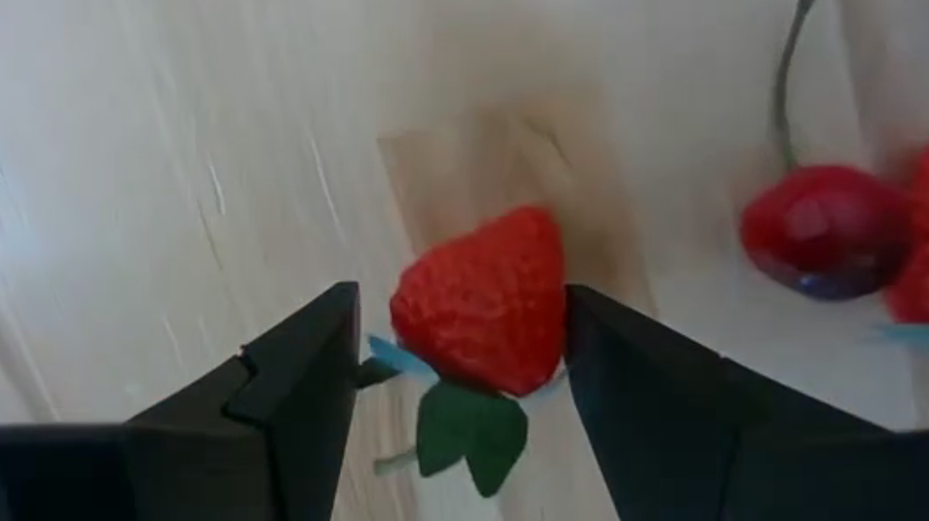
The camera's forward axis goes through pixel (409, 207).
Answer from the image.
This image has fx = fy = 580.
Query: Starting at the gripper's fingertips, how far do you go along each camera axis (x right, y down, z forward) to get to the cherry? Answer in cm as x, y, z.
Result: [6.1, -1.6, -1.3]
